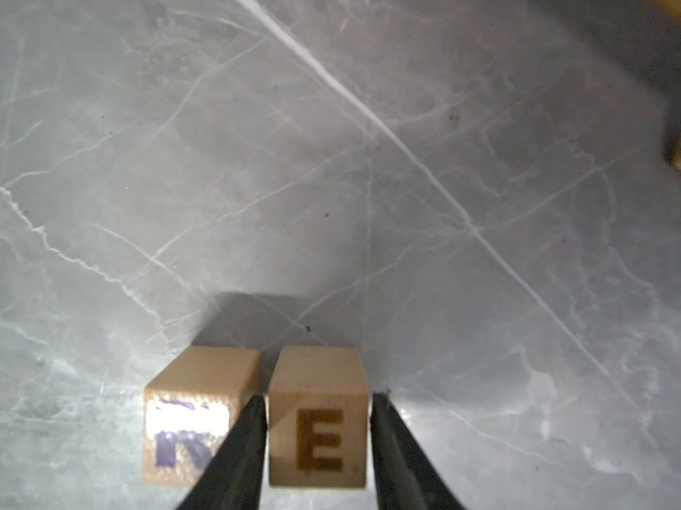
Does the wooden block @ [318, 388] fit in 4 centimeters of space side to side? yep
